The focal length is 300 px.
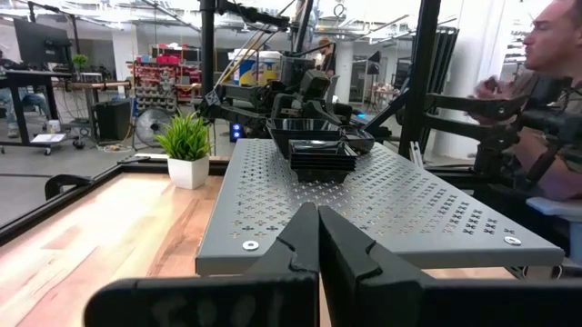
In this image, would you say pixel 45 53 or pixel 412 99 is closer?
pixel 412 99

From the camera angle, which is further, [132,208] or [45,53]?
[45,53]

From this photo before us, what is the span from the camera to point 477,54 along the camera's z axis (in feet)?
11.164

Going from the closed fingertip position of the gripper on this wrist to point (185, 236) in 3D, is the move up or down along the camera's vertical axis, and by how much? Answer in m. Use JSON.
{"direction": "down", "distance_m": 0.078}

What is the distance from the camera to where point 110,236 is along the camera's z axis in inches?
15.60

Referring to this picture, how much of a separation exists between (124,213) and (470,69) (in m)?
4.033

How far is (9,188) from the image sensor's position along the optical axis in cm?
225.9

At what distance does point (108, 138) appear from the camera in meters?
3.448

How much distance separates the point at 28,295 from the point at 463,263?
0.404m

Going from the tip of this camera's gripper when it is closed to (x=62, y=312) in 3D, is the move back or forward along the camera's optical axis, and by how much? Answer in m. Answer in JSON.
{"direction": "forward", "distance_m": 0.175}

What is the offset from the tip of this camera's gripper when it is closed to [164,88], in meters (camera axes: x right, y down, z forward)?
(-1.590, -0.968, 3.468)

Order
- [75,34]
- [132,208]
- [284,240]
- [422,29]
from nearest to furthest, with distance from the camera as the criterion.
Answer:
1. [284,240]
2. [132,208]
3. [422,29]
4. [75,34]

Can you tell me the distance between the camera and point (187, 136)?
0.607m

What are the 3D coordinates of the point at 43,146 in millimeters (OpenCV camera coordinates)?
(-2665, -208, 3099)

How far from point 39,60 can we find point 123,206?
3.802 metres

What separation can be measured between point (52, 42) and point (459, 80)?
4.772 metres

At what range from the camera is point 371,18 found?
12.086 ft

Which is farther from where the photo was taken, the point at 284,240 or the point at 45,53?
the point at 45,53

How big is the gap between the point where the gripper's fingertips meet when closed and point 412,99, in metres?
0.681

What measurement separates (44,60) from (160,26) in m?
1.338

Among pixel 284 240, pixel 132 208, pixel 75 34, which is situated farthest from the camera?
pixel 75 34

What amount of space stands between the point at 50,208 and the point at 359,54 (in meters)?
3.808

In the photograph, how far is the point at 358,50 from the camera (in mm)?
3730

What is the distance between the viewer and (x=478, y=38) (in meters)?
3.343

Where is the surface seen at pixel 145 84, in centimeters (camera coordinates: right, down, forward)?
(-180.5, -100.0, 355.5)

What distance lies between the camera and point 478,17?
3.295 metres

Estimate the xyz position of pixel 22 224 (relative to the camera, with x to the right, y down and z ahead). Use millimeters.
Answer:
(-384, 83, 413)
